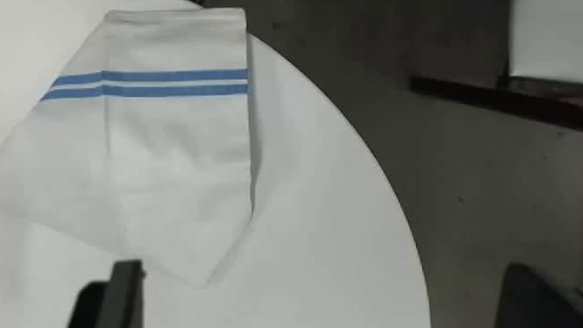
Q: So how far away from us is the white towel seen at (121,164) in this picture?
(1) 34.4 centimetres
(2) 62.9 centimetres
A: 2
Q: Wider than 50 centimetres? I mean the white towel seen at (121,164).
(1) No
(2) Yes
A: 1
